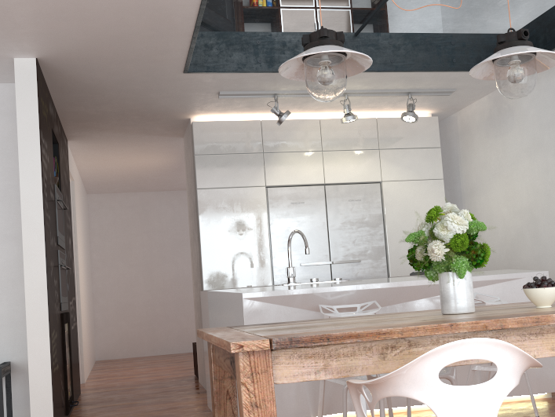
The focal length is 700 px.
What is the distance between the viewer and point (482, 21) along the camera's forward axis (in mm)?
5419

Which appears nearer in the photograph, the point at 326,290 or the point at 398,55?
the point at 326,290

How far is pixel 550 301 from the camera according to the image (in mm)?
2729

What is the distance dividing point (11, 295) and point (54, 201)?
2.54 feet

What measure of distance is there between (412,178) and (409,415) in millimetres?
3321

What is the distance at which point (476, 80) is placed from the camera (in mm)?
5930

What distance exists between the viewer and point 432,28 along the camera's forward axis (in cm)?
549

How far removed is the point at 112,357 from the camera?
10.3 metres

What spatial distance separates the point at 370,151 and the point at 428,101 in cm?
70

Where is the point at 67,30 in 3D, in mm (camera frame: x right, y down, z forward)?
(-1250, -1061, 4195)

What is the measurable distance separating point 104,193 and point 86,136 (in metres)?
3.84

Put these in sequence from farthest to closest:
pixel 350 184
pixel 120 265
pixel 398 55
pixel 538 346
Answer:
pixel 120 265
pixel 350 184
pixel 398 55
pixel 538 346

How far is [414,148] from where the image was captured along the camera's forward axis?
6763 millimetres

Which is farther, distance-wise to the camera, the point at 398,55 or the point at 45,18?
the point at 398,55

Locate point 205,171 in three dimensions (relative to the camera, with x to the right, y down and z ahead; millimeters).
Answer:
(-652, -331, 6298)

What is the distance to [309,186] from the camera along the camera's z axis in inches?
256

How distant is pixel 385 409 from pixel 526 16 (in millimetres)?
3137

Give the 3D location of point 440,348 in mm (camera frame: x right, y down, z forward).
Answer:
(445, 381, 1884)

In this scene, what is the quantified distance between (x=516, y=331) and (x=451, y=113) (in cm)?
499

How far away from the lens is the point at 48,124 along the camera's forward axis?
5104 millimetres

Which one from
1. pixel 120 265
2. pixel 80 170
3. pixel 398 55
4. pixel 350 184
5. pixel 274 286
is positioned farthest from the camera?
pixel 120 265

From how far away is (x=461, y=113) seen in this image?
22.7ft

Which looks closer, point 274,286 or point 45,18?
point 45,18
